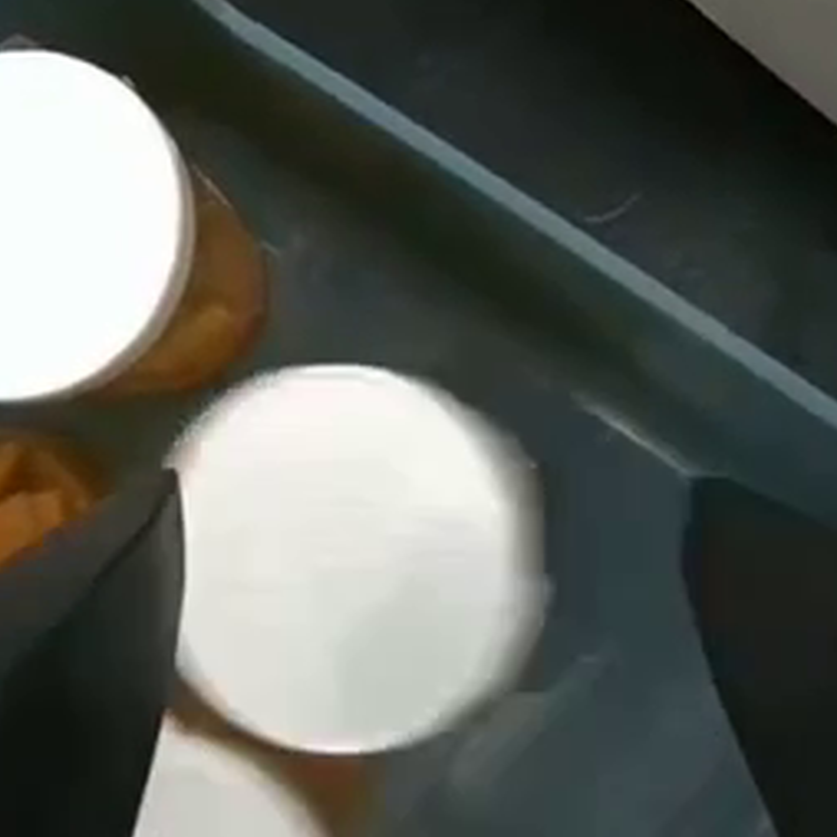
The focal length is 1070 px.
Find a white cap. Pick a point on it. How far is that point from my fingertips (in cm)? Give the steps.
Where the fingertips would meet: at (441, 519), depth ≈ 11.0 cm
White cap: at (21, 209), depth ≈ 13.5 cm
Ahead = object depth - fingertip depth = 13.5 - 11.0 = 2.5 cm
Right of the fingertips ≈ -5.1 cm
Down from the fingertips ≈ -3.5 cm
Distance = √(ahead² + right² + down²) = √(2.5² + (-5.1)² + (-3.5)²) = 6.7 cm
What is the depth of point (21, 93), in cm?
13.6
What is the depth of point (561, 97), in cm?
19.4
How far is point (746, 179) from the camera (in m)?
0.19
